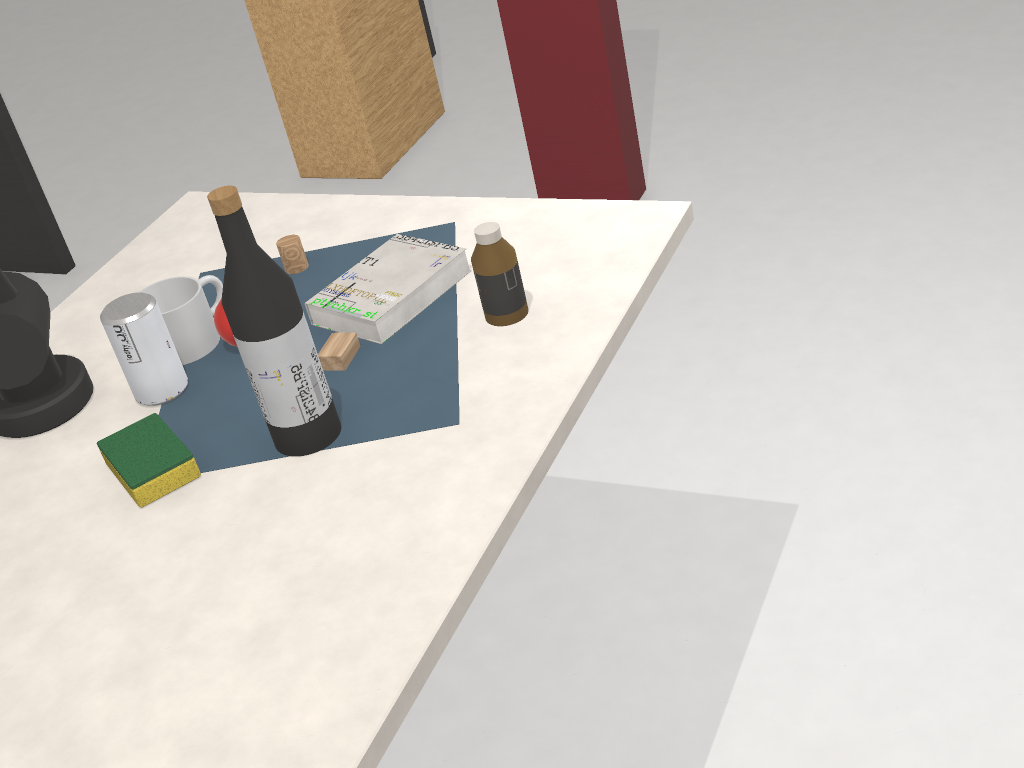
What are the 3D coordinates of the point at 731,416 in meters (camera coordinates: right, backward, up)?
(0.449, -2.784, -0.067)

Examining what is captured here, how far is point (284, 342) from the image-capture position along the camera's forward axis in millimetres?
1391

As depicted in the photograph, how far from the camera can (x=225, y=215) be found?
1328 millimetres

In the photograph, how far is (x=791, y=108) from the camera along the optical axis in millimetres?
3896

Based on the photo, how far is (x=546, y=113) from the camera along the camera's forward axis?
3502 mm

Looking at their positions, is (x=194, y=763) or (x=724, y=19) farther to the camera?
(x=724, y=19)

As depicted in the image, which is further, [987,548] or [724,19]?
[724,19]

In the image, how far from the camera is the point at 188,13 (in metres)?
5.80

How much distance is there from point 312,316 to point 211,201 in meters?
0.38

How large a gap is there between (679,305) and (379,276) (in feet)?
5.16

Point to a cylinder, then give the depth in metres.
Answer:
(292, 254), 1.798 metres

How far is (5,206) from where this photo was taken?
3.87 m

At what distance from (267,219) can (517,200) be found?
0.38m

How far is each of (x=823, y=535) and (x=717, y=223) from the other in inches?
47.39

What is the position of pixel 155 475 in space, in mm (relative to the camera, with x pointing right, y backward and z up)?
(-377, -1440, -97)

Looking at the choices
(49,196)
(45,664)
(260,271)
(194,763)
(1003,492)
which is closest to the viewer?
(194,763)

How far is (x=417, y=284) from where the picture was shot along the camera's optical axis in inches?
65.25

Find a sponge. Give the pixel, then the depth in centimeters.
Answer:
(148, 459), 146.3 centimeters

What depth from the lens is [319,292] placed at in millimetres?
1690
